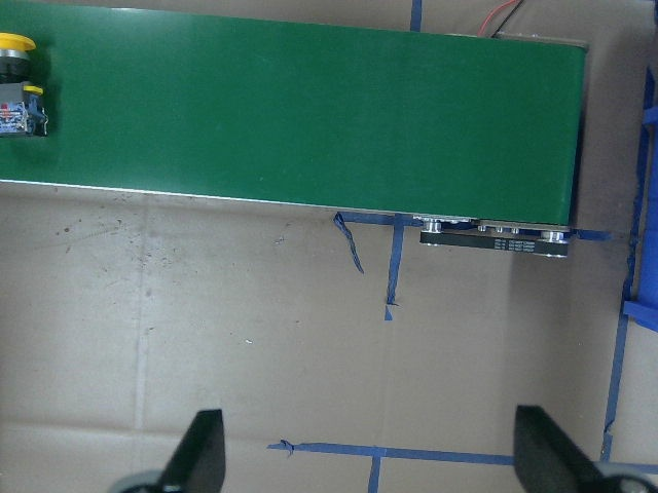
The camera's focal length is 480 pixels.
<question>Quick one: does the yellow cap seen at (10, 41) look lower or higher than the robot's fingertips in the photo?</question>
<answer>The yellow cap seen at (10, 41) is higher in the photo.</answer>
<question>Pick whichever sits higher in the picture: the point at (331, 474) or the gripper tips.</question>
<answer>In the picture, the gripper tips appear higher than the point at (331, 474).</answer>
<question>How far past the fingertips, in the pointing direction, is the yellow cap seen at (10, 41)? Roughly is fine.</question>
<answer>Roughly 24 cm.</answer>
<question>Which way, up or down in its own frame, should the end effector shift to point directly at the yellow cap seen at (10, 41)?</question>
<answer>It's up.</answer>
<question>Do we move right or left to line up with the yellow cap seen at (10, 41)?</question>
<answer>Left for the yellow cap seen at (10, 41).</answer>
